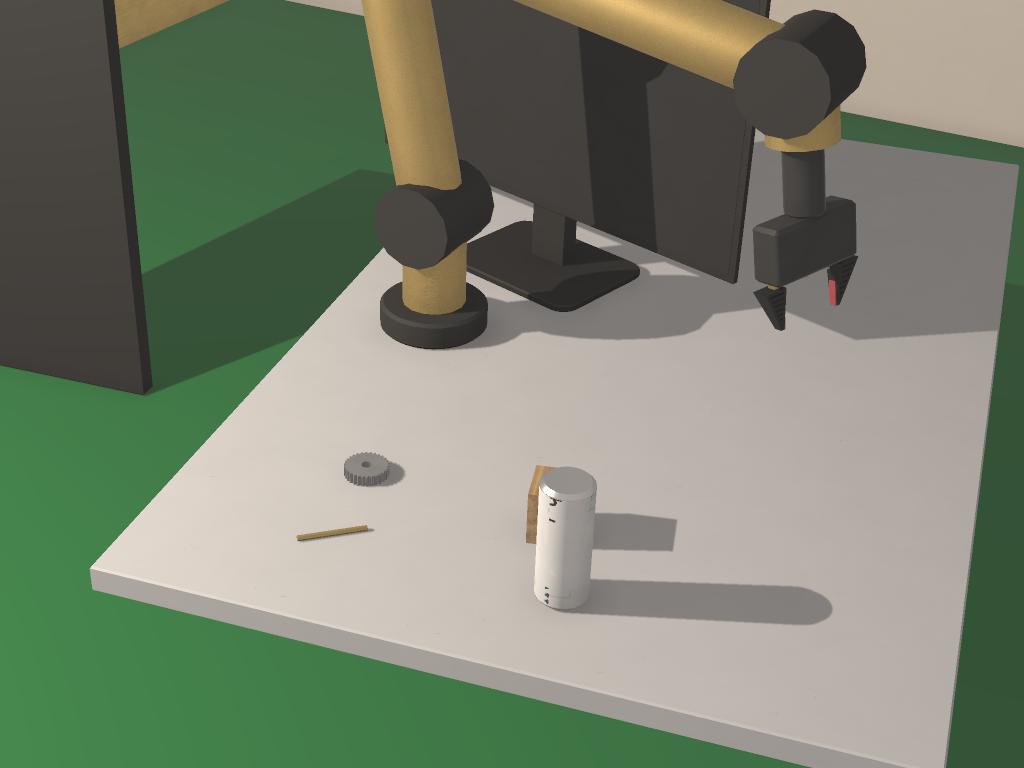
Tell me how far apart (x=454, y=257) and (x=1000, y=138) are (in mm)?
2752

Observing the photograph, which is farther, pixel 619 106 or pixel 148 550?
pixel 619 106

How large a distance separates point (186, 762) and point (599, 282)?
871 mm

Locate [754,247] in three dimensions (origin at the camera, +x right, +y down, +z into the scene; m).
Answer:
(0.253, -0.142, 1.638)

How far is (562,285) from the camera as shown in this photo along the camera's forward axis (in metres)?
2.045

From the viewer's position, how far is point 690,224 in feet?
6.237

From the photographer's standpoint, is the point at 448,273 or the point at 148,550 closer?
the point at 148,550

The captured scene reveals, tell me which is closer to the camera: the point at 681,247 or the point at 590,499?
the point at 590,499

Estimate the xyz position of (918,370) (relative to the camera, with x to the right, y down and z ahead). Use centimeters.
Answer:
(49.3, -1.6, 190.6)

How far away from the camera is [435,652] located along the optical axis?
143.9 cm

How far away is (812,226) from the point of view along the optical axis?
64.36 inches

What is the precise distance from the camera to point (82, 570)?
8.271ft

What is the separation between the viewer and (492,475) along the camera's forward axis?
5.523 ft

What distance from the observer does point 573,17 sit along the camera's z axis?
64.77 inches

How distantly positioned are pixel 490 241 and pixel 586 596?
771mm

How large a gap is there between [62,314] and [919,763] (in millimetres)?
2048

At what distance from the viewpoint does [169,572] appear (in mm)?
1523
